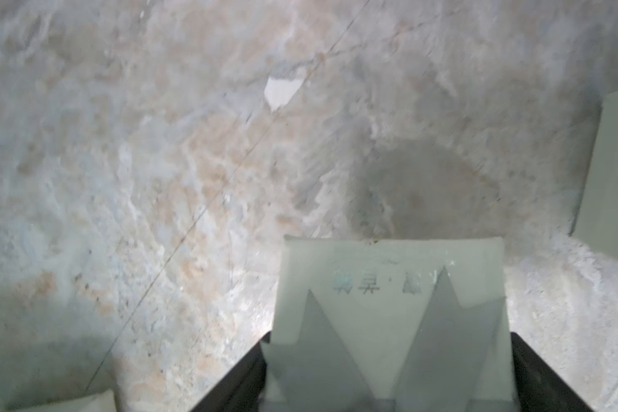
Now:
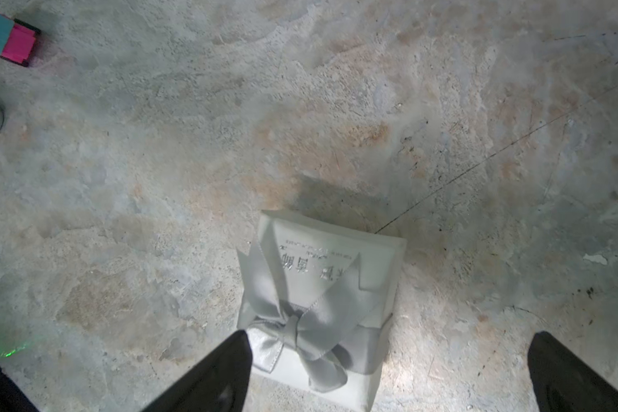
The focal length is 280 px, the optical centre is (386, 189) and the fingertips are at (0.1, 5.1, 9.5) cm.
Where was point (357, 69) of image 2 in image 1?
out of view
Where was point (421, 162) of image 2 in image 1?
[102, 295]
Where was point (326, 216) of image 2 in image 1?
[30, 392]
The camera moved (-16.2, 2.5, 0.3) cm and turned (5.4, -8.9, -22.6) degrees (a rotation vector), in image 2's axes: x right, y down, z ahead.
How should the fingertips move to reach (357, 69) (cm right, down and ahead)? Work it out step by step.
Match in image 1: out of view, so can't triangulate
Estimated depth ≈ 17.8 cm
Right of the camera ≈ -1.8 cm
Down from the camera ≈ -7.1 cm
From the fingertips = (right, down, depth) − fingertips = (-1.8, -7.1, 17.8) − (0.1, 5.1, 9.5) = (-1.9, -12.2, 8.3) cm
Between the fingers? no
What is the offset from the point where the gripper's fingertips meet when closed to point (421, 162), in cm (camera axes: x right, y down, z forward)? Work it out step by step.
Match in image 1: (102, 295)
Lens distortion: small
Without the rotation = (102, 295) rotated by (-5.4, 8.9, 22.6) degrees = (154, 211)
Parallax in x = 154 − 421 = -267 px
Pixels from centre = 154 − 386 = -232 px
Depth = (focal length × move right − pixels from centre × move ahead) / parallax = (280 × (-16.2) − (-232) × 0.3) / (-267) = (-4536 − (-69.6)) / (-267) = -4466.4 / (-267) = 16.7 cm
Right of the camera = (x − centre x) × depth / focal length = (421 − 386) × 16.7 / 280 = 2.1 cm
Down from the camera = (y − centre y) × depth / focal length = (162 − 189) × 16.7 / 280 = -1.6 cm
From the fingertips = (right, down, depth) − fingertips = (2.1, -1.6, 16.7) − (0.1, 5.1, 9.5) = (2.0, -6.7, 7.2) cm
Between the fingers? no
